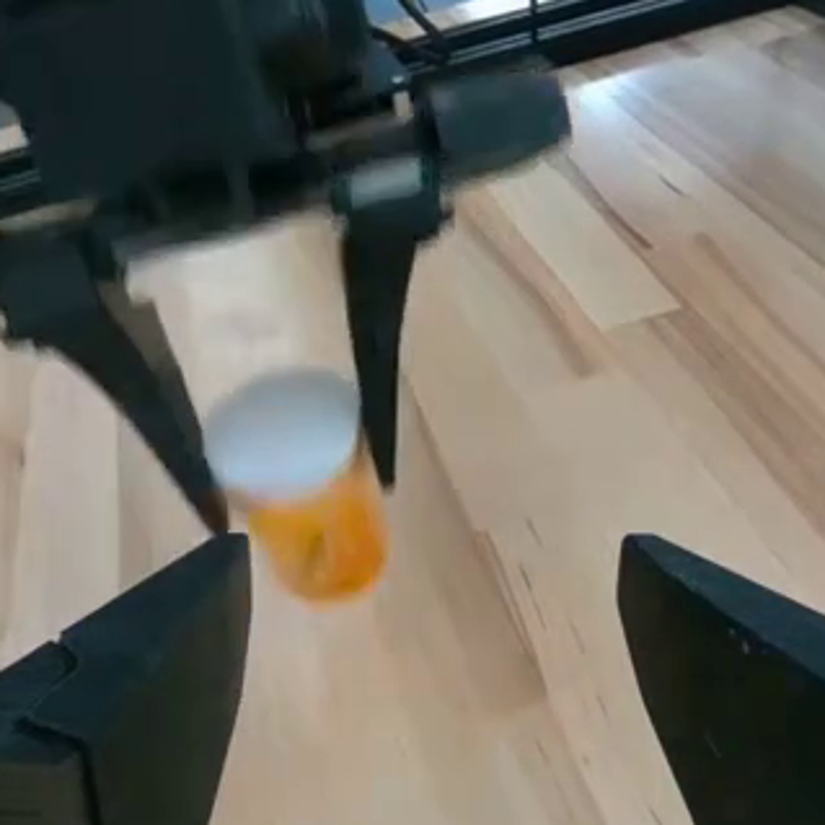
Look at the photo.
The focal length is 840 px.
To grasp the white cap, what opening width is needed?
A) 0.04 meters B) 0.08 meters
A) 0.04 meters
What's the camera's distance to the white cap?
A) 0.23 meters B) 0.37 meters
A) 0.23 meters
